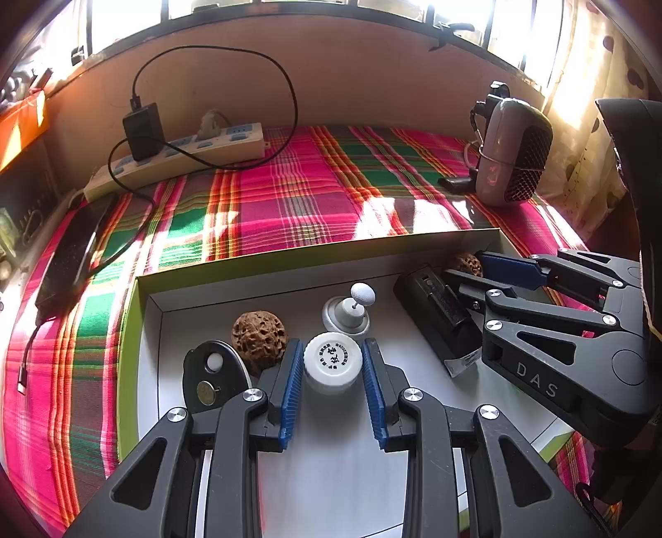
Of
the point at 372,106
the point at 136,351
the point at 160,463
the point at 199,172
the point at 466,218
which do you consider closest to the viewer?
the point at 160,463

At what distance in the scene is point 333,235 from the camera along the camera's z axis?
0.607 ft

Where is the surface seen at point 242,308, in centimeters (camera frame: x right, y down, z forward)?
(-5.1, 1.6, 14.1)

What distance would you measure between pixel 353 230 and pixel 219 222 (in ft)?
0.348

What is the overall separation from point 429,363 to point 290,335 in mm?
78

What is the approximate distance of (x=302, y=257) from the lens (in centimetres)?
13.1

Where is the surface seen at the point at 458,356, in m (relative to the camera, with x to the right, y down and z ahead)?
(0.065, 0.039, 0.116)

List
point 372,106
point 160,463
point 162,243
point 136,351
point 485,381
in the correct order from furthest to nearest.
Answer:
point 372,106
point 162,243
point 485,381
point 136,351
point 160,463

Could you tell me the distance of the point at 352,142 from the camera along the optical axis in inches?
12.35

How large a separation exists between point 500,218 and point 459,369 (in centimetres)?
20.5

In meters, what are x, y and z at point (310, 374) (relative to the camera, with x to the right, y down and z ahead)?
(-0.009, 0.040, 0.105)

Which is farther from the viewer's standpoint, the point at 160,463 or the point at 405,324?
the point at 405,324

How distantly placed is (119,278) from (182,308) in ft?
0.259

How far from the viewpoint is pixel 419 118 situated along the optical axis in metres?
0.381

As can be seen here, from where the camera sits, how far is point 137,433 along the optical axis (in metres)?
0.071

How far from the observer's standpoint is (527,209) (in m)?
0.266

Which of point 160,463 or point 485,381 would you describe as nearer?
point 160,463

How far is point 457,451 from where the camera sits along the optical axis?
100 millimetres

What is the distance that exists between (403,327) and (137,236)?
0.227 m

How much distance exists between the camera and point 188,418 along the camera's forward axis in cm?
6.2

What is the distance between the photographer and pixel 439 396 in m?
0.118

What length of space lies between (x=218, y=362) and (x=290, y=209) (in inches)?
5.60

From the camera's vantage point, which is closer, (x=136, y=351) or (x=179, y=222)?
(x=136, y=351)
